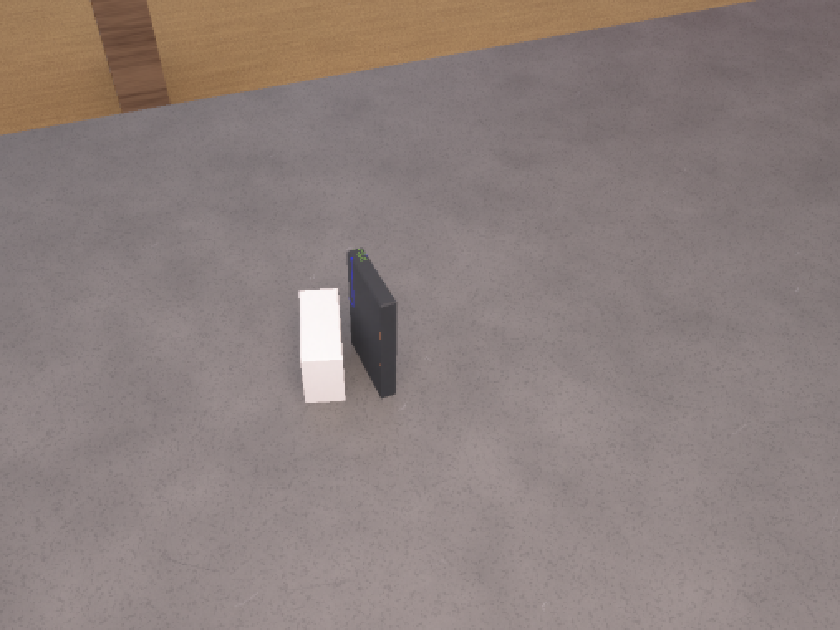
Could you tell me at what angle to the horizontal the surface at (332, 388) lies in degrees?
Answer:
90°
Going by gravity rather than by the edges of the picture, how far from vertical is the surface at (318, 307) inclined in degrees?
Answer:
90°
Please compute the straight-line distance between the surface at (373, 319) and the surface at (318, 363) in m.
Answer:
0.036 m
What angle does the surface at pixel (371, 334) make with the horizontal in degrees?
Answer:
90°
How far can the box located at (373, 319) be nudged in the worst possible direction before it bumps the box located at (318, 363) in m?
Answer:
0.006 m
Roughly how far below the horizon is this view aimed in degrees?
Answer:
44°
